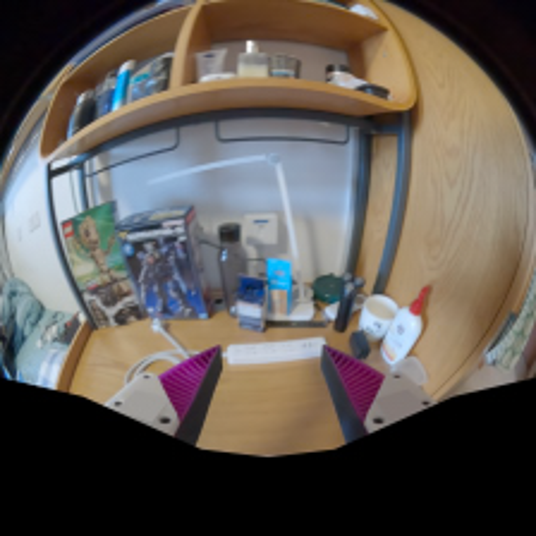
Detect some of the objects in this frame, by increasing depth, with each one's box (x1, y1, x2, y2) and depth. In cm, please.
1. white power strip: [105, 373, 179, 436]; 7.1 cm
2. white glue bottle: [380, 287, 431, 366]; 34.7 cm
3. robot model kit box: [62, 201, 146, 328]; 41.4 cm
4. robot model kit box: [117, 206, 213, 321]; 42.5 cm
5. white power strip: [227, 337, 325, 364]; 43.9 cm
6. white mug: [359, 294, 400, 342]; 46.3 cm
7. blue box: [266, 258, 292, 316]; 47.7 cm
8. dark water bottle: [218, 223, 246, 316]; 48.5 cm
9. white desk lamp: [148, 153, 313, 321]; 56.2 cm
10. dark green round object: [313, 273, 342, 304]; 61.4 cm

